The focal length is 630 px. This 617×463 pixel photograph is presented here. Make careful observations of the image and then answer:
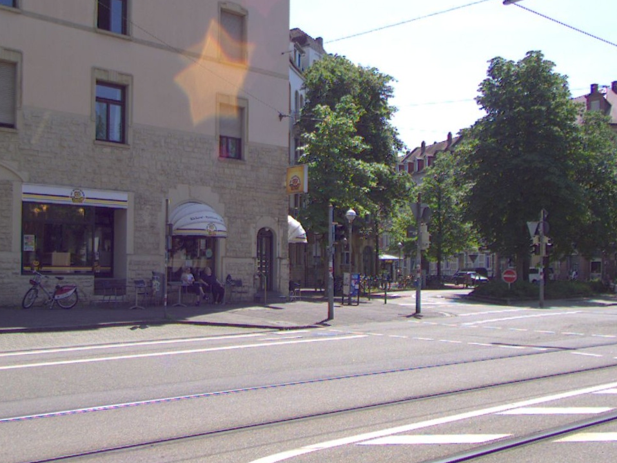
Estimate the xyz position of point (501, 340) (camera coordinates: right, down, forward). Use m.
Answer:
(3.87, 2.16, 13.95)

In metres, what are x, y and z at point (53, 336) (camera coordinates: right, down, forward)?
(-5.31, 2.09, 12.51)

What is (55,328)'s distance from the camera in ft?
44.2

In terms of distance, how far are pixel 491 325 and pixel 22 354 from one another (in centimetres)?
1231

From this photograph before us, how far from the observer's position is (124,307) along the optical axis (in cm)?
1740

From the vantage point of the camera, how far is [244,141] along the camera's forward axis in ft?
79.1

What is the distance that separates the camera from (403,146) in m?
45.2

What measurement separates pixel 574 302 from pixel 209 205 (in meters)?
19.8

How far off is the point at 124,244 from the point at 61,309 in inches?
180

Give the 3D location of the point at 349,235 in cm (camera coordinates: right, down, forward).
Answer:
(327, 30, 5641)

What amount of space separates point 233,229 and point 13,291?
28.2 ft

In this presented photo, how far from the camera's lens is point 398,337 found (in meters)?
14.0

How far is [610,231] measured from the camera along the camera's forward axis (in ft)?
154

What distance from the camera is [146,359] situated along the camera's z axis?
9.09 m

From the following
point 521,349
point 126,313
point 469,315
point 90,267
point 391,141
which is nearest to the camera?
point 521,349

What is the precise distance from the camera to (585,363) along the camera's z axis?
10.7 m

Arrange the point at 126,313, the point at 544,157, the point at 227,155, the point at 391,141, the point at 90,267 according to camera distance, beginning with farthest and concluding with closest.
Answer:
the point at 391,141
the point at 544,157
the point at 227,155
the point at 90,267
the point at 126,313

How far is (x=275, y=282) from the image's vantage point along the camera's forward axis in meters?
25.0

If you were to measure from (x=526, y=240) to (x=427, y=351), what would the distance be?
2813 cm

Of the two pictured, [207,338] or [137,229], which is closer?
[207,338]

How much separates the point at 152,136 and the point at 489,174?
21.5 metres

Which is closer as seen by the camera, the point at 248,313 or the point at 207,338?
the point at 207,338

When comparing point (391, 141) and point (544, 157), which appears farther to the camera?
point (391, 141)
